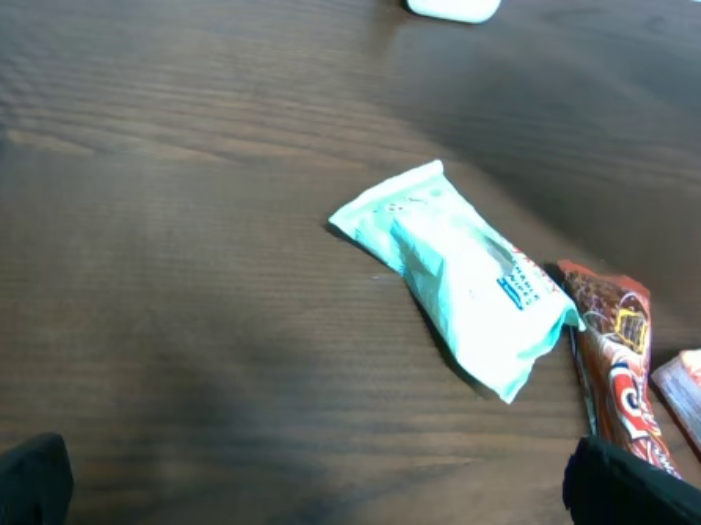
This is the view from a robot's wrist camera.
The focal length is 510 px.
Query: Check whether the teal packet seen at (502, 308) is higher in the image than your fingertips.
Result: yes
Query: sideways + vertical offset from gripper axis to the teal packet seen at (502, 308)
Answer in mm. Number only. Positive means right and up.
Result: 85, -39
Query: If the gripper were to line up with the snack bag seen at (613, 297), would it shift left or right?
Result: right
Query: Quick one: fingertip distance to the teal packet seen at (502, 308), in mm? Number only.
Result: 160
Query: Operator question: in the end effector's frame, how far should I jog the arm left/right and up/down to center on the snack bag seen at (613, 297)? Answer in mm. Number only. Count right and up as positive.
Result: 151, -46
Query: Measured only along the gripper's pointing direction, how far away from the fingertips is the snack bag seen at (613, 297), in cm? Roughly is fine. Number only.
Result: 16
